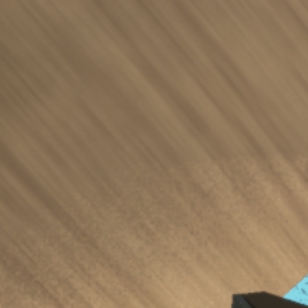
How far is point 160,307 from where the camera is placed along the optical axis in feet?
0.75

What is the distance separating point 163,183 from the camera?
0.22m

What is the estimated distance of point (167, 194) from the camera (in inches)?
8.63

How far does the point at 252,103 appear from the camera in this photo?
0.719 ft
